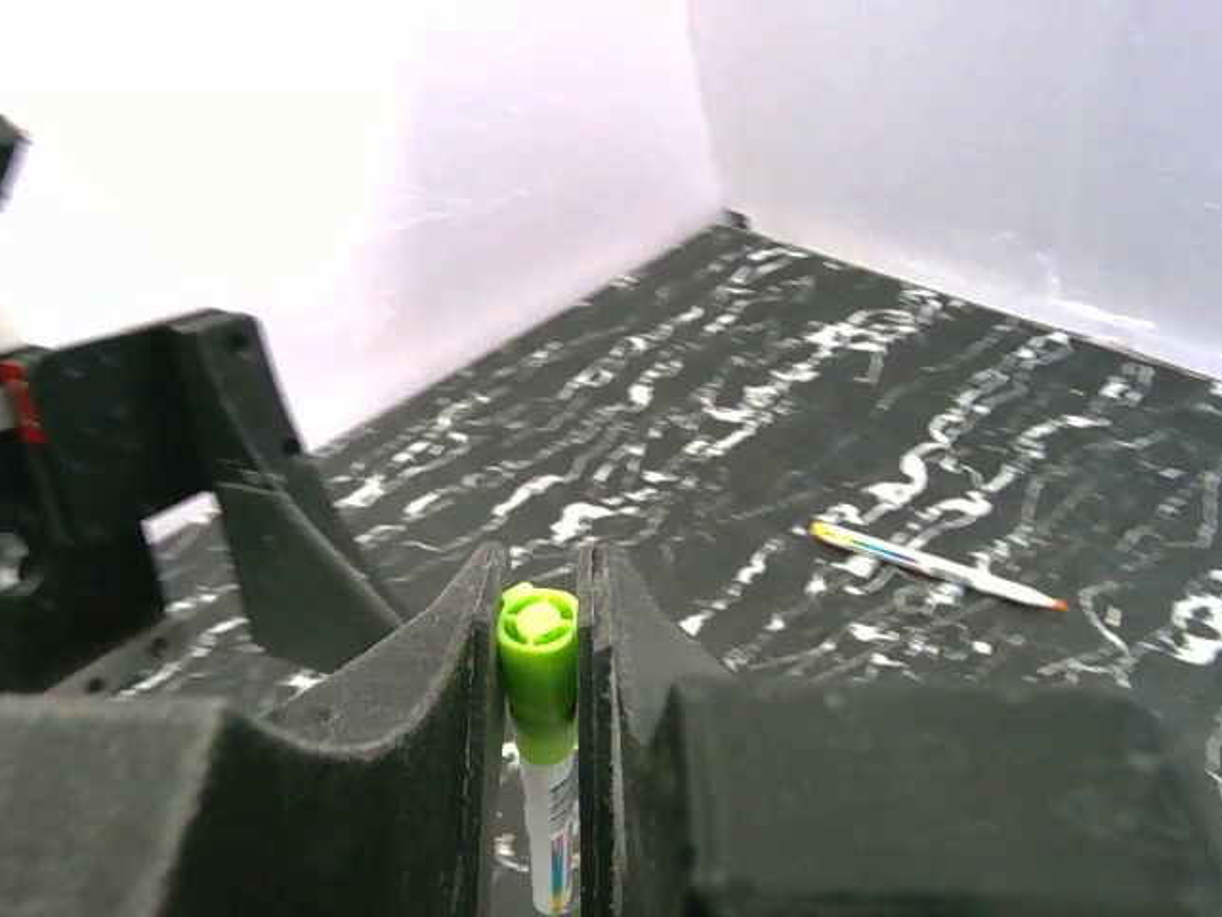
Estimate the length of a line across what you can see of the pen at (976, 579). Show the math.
True size ≈ 13.6 cm
Opposite edges: (812, 529), (1066, 607)
Apparent size = sqrt((1066 - 812)^2 + (607 - 529)^2) = 266 px
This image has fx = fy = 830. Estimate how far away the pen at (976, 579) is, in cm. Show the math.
Distance = focal length * true size / apparent size = 830 * 13.6 / 266 = 42.4 cm
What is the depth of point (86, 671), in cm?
21.0
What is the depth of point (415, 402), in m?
0.731
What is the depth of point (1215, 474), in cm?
45.1
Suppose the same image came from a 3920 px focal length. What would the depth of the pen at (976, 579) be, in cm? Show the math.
Distance = focal length * true size / apparent size = 3920 * 13.6 / 266 = 200.4 cm
